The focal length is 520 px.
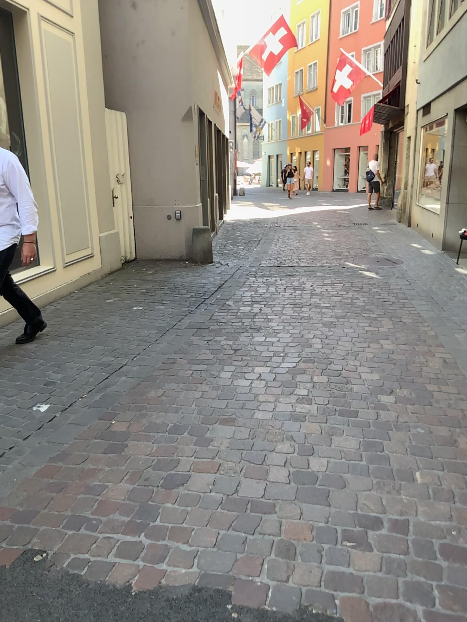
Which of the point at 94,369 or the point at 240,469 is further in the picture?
the point at 94,369

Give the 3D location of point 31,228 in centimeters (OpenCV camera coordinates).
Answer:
(-143, -57, 365)

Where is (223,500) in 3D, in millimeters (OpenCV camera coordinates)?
(-44, 793, 2150)

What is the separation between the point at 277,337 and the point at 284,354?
42cm

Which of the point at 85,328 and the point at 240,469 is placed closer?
the point at 240,469

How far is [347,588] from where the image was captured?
5.53 ft

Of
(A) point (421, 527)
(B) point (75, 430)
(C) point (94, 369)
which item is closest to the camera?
(A) point (421, 527)

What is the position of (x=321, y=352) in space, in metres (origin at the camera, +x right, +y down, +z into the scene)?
(0.65, 0.33, 3.91)

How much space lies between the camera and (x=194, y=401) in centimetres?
312

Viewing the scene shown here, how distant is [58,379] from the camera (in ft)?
11.5

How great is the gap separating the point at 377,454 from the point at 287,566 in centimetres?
89

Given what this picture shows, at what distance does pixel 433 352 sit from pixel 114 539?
2.81 m

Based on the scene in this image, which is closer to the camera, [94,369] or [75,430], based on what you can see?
[75,430]

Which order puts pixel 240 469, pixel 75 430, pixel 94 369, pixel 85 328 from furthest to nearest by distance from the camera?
pixel 85 328, pixel 94 369, pixel 75 430, pixel 240 469

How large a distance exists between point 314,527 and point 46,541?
3.29 ft

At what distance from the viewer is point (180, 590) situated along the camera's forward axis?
1.68m

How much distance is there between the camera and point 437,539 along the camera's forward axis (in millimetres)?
1913

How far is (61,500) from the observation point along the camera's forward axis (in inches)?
85.7

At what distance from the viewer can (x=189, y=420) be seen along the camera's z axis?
2.87 metres

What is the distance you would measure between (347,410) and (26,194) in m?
2.60

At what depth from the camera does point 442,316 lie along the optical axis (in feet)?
16.1

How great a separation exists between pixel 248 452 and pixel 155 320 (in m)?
2.49

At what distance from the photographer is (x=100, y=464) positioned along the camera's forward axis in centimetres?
244
